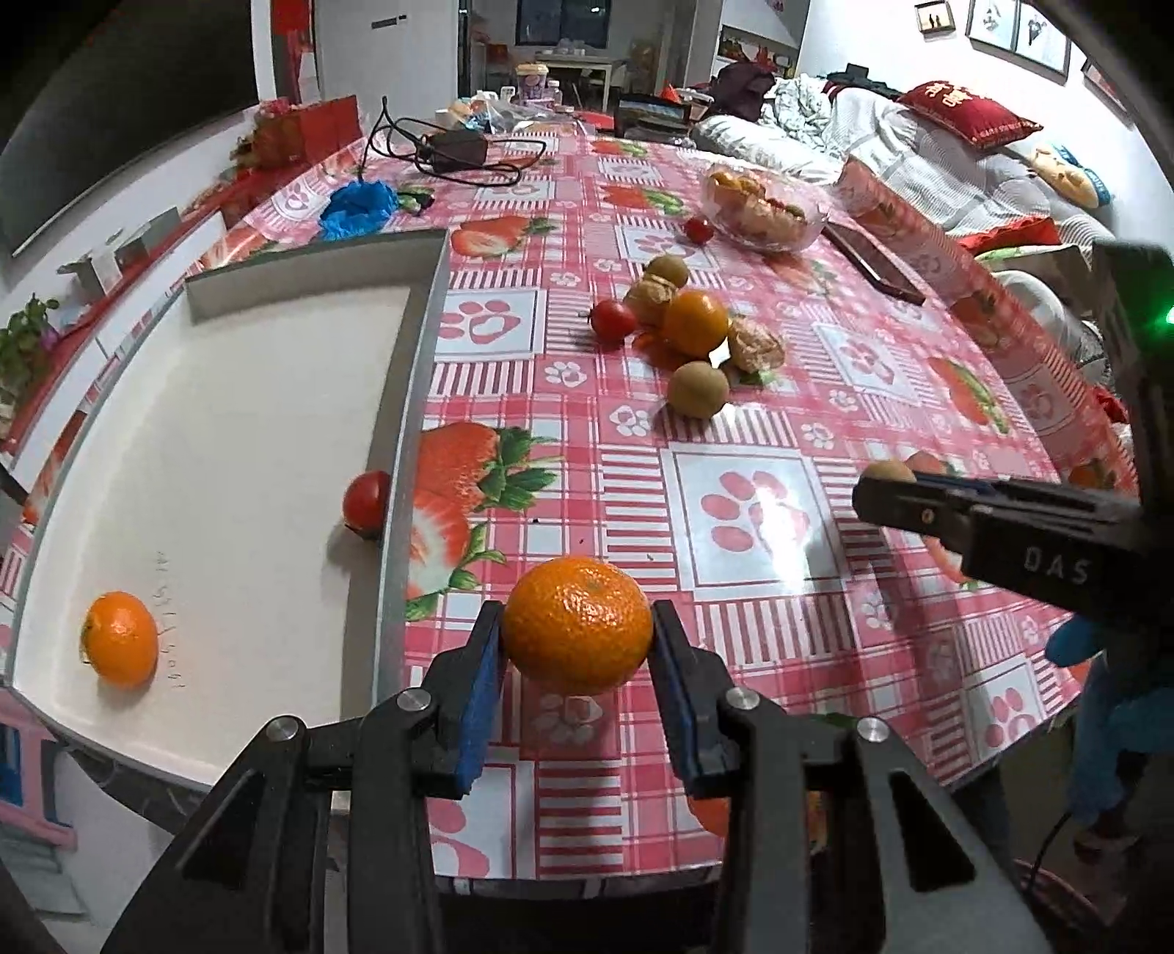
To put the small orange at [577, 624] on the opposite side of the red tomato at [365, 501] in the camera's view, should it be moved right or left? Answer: left
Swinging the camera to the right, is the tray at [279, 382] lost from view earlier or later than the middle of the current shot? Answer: earlier
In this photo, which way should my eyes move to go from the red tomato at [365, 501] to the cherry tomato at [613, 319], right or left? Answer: right
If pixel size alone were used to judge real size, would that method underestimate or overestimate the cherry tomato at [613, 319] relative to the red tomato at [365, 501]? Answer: underestimate
